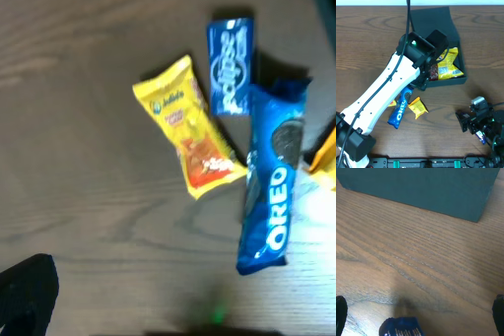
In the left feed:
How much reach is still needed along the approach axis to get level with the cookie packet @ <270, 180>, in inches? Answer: 6.4 inches.
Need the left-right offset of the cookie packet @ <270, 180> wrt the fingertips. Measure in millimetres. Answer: Right: 58 millimetres.
